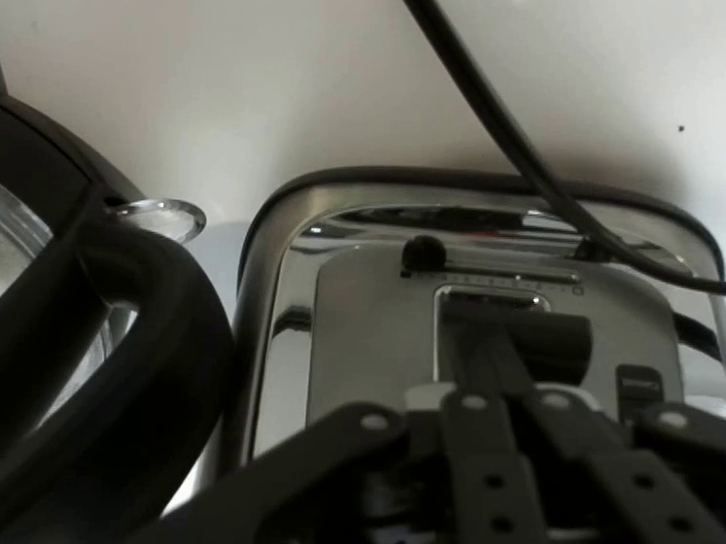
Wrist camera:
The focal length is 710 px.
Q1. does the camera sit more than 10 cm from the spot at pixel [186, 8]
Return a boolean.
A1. True

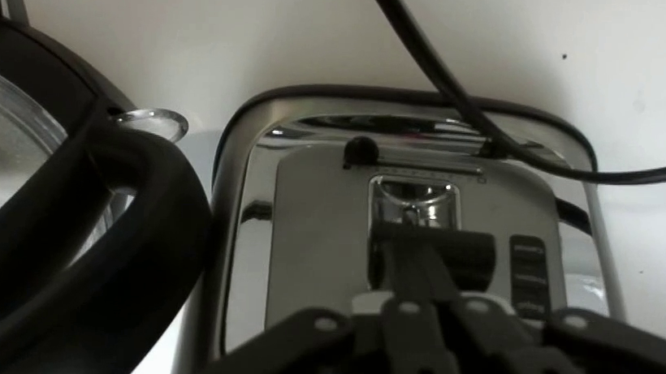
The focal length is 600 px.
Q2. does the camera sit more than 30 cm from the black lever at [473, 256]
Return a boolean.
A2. False

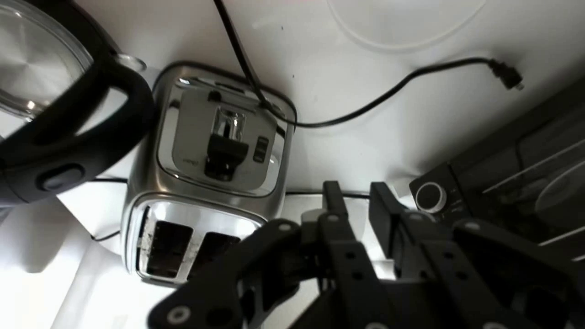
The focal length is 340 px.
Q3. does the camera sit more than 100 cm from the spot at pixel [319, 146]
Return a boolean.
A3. False

